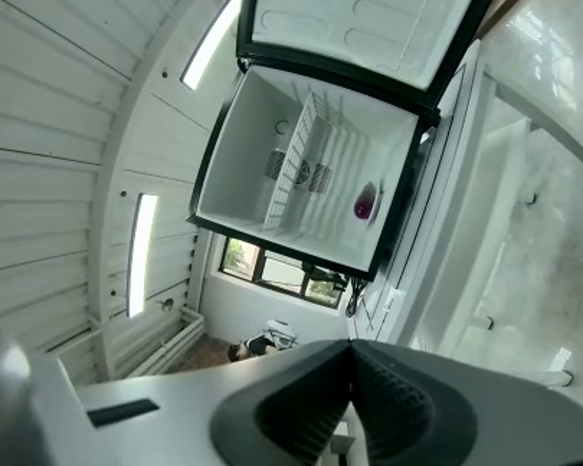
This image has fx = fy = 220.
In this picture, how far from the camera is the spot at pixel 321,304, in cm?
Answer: around 357.6 cm
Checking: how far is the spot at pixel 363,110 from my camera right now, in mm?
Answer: around 472 mm
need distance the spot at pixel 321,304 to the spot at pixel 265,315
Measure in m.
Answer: around 0.974 m
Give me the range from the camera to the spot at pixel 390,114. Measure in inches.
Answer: around 17.2 in
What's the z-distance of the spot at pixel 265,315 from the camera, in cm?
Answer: around 365.4 cm
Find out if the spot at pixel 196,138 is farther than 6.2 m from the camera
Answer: no
